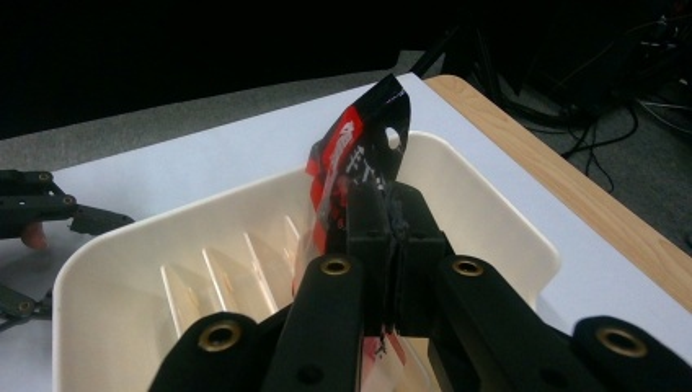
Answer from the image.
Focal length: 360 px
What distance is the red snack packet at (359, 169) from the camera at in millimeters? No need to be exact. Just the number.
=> 116
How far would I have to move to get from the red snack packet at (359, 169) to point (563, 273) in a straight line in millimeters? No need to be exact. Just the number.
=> 251
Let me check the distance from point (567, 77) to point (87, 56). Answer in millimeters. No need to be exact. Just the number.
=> 1581
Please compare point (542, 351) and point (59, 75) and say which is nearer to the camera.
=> point (542, 351)
